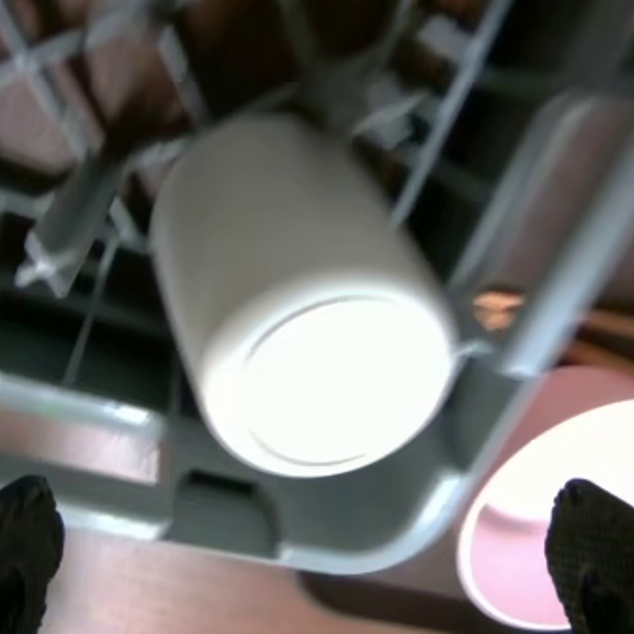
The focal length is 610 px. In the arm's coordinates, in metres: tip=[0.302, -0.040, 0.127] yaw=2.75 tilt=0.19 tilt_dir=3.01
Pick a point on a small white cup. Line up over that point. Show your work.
Small white cup: at (306, 308)
Where the gripper would land: (263, 396)
Gap right in the picture ≈ 0.009 m
Gap up in the picture ≈ 0.020 m
Picture right, in the arm's axes = (cos(yaw), sin(yaw)) = (cos(2.75), sin(2.75)) = (-0.924, 0.382)
Picture up, in the arm's axes = (-sin(yaw), cos(yaw)) = (-0.382, -0.924)
Move = gap right · picture right + gap up · picture up = 0.009 · (-0.924, 0.382) + 0.020 · (-0.382, -0.924) = (-0.016, -0.015) m
New position = tip + move = (0.302, -0.040) + (-0.016, -0.015) = (0.286, -0.055) m
Length of the move = √((-0.016)² + (-0.015)²) = 0.022 m
Lined up to begin with (within 0.02 m)? 0.022 ≥ 0.02, so no
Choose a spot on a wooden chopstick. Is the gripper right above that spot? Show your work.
Wooden chopstick: at (631, 327)
Where the gripper would land: (263, 396)
Gap right in the picture ≈ 0.172 m
Gap up in the picture ≈ -0.044 m (as if seen from straight overhead; perspective puts the point's pixel above the landing spot)
Picture right, in the arm's axes = (cos(yaw), sin(yaw)) = (cos(2.75), sin(2.75)) = (-0.924, 0.382)
Picture up, in the arm's axes = (-sin(yaw), cos(yaw)) = (-0.382, -0.924)
Move = gap right · picture right + gap up · picture up = 0.172 · (-0.924, 0.382) + (-0.044) · (-0.382, -0.924) = (-0.142, 0.106) m
New position = tip + move = (0.302, -0.040) + (-0.142, 0.106) = (0.160, 0.066) m
Length of the move = √((-0.142)² + 0.106²) = 0.177 m
Lined up (within 0.02 m)? 0.177 ≥ 0.02, so no
